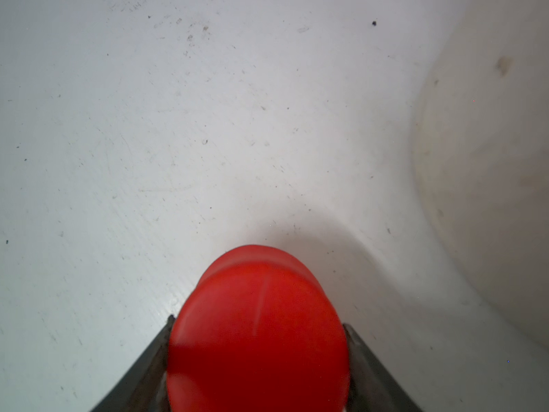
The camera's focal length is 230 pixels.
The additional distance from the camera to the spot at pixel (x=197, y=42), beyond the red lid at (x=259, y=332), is four inches.
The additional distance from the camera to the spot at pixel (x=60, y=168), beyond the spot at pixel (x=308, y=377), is four inches.
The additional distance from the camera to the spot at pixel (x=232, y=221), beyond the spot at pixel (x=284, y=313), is three inches.
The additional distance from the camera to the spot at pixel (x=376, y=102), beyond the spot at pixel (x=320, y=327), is three inches.
